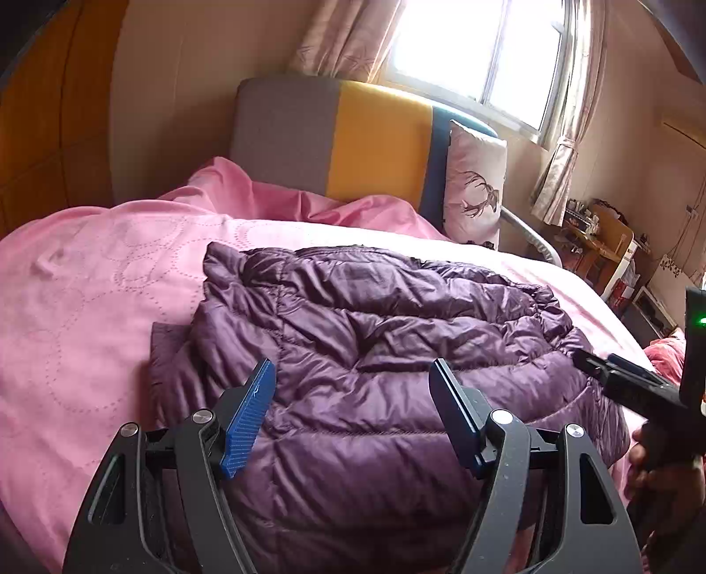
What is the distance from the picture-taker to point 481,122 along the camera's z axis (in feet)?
3.193

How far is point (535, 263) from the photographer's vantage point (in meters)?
0.539

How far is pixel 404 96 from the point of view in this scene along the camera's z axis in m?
0.851

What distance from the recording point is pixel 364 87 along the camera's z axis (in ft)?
2.638

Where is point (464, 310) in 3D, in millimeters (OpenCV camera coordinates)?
(100, 14, 234)

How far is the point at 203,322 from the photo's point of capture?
6.44 inches

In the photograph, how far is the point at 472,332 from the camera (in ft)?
0.676

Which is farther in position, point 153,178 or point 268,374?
point 153,178

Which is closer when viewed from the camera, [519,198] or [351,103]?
[351,103]

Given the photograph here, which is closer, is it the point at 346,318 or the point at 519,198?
the point at 346,318

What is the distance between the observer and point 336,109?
812 mm

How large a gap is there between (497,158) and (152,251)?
118.6cm

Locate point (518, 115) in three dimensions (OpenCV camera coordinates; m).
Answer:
(1.021, -1.110, 1.186)

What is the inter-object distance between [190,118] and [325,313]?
1226 mm

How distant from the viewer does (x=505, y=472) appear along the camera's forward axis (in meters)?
0.050

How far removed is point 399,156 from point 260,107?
546 mm

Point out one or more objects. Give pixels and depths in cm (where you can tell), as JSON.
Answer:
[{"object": "pale pillow", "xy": [477, 194], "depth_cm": 94.2}, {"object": "bedspread", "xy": [88, 318]}, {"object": "jacket", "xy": [380, 367], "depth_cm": 17.8}, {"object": "headboard", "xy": [375, 146], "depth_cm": 90.0}, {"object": "rumpled pink sheet", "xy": [274, 199], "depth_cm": 86.7}]

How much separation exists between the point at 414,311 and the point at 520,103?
179.8cm
